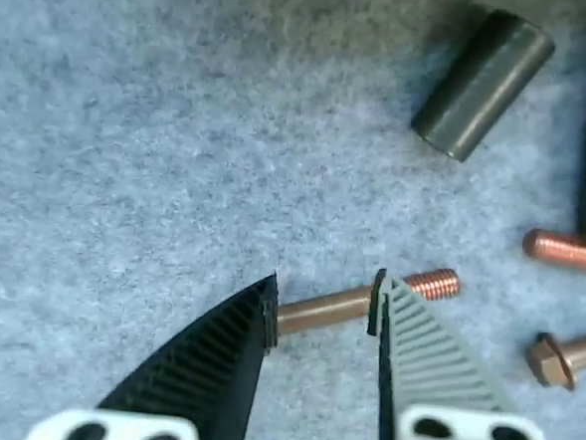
<question>Which has more distance from the camera: the loose sleeve located at (484, 84) or the copper bolt located at (324, 308)?</question>
<answer>The copper bolt</answer>
<question>Which has more distance from the camera: pixel (179, 32) or the hex-headed bolt located at (568, 355)?</question>
<answer>The hex-headed bolt located at (568, 355)</answer>
<question>Which has more distance from the camera: pixel (243, 102) or pixel (10, 413)?</question>
<answer>Pixel (10, 413)</answer>
<question>Let me know whether pixel (74, 124) is farther from the camera than 200 millimeters. (yes/no)</question>
<answer>No</answer>
<question>How far does pixel (347, 84) lie from the point of view of this shot?</question>
<answer>116 millimeters</answer>
<question>Depth estimate for pixel (501, 159), please.</question>
<answer>126 millimeters</answer>
<question>does pixel (134, 40) sit further than 200 millimeters away from the lens
(yes/no)</question>
<answer>No</answer>
